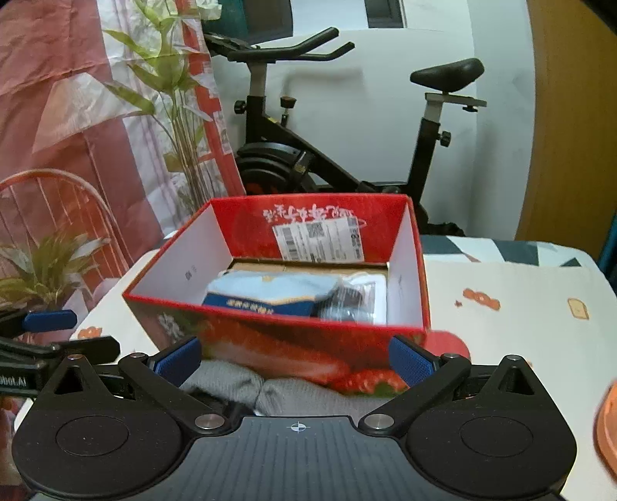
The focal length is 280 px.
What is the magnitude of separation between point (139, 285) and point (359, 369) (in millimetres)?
254

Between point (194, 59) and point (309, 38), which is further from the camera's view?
point (194, 59)

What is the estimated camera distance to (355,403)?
24.4 cm

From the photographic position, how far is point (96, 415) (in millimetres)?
48

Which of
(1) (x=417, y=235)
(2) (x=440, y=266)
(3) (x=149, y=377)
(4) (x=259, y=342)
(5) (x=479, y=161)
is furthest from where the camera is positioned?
(5) (x=479, y=161)

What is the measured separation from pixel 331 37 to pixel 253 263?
572 mm

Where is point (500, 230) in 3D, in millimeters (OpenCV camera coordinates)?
(662, -128, 748)

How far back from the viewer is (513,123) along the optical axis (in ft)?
1.82

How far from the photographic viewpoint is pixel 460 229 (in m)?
1.12

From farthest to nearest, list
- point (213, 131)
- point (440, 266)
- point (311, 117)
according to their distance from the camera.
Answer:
point (311, 117)
point (213, 131)
point (440, 266)

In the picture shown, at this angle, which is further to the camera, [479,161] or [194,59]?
[479,161]

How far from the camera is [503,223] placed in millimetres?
722

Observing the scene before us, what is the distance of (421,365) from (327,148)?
120.5cm

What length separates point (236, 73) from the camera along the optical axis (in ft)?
3.31

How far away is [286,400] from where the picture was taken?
9.62 inches

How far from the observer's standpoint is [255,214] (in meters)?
0.43

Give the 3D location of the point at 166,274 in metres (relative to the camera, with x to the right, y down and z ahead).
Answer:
(-0.165, 0.006, 0.345)

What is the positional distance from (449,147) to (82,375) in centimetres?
129.6

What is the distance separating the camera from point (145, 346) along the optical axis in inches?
15.06

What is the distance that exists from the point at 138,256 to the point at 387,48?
43.88 inches

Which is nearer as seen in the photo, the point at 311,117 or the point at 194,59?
the point at 194,59

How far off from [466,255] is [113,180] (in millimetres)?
692

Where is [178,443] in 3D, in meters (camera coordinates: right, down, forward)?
(-0.023, 0.034, 0.046)
